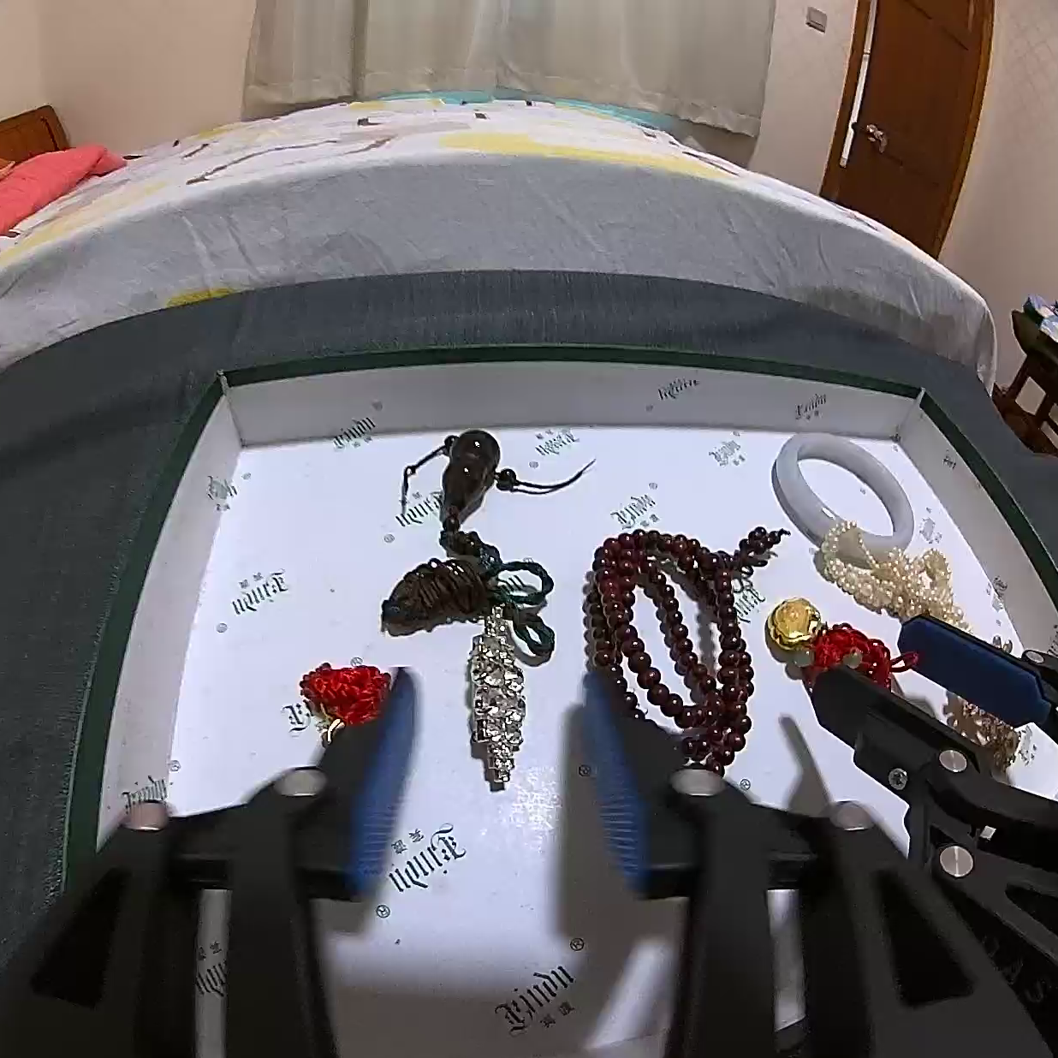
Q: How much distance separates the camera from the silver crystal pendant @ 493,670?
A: about 13.0cm
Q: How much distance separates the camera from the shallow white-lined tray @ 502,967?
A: about 8.8cm
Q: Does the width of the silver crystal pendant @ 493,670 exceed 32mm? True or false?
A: false
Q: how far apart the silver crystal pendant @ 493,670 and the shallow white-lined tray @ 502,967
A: about 7.3cm
